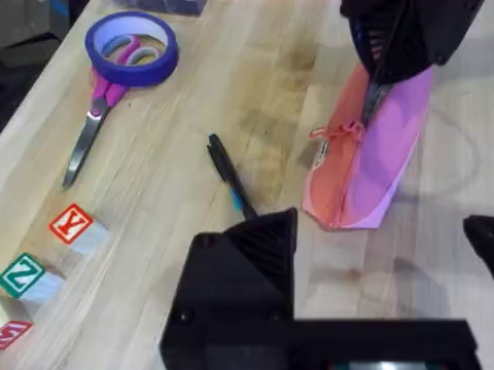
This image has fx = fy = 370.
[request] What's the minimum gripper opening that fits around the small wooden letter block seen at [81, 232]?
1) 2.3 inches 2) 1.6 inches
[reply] 2) 1.6 inches
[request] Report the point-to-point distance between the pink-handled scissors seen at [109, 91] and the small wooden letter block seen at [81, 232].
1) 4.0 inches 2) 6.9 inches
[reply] 2) 6.9 inches
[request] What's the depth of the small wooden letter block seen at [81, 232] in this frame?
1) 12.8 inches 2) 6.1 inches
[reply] 1) 12.8 inches
